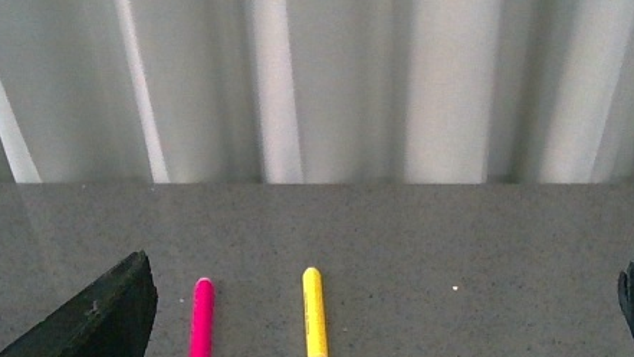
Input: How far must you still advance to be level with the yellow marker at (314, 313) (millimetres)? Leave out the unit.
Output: 256
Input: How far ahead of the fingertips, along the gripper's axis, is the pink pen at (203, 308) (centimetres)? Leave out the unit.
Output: 26.1
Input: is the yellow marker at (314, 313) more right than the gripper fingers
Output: Nope
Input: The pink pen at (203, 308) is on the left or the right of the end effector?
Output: left
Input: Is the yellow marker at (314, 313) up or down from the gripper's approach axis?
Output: down
